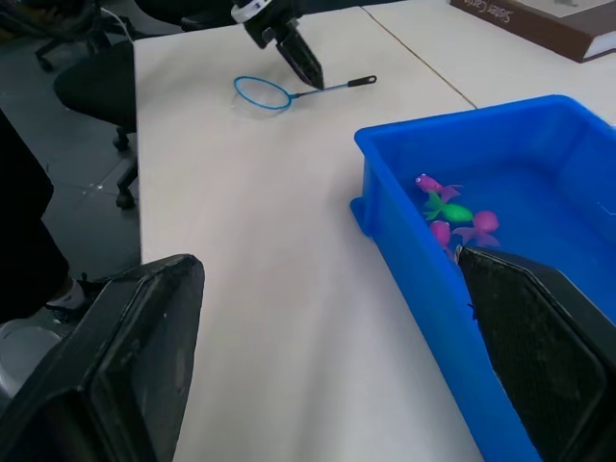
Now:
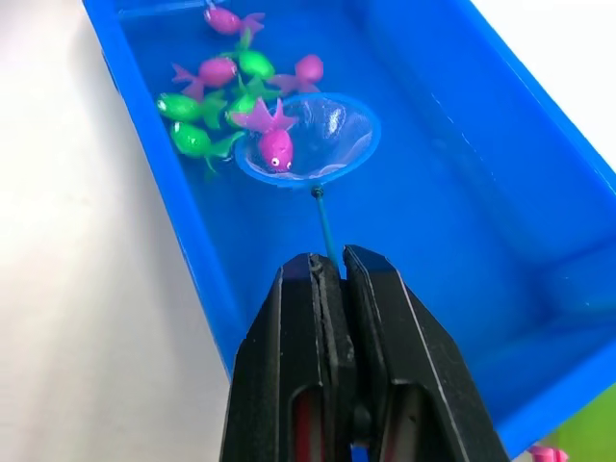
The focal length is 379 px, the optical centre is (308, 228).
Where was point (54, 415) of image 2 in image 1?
out of view
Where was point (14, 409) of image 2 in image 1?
out of view
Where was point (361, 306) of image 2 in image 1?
on the gripper
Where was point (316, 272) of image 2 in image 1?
on the gripper
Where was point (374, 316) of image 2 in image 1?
on the gripper
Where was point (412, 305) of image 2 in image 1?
on the gripper
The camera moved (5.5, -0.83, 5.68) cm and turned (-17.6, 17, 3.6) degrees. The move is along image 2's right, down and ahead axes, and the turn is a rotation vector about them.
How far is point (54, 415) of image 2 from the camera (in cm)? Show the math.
Same point in image 1: out of view, so can't triangulate
Estimated depth ≈ 15.6 cm
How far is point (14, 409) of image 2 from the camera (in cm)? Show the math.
Same point in image 1: out of view, so can't triangulate
Estimated depth ≈ 15.5 cm
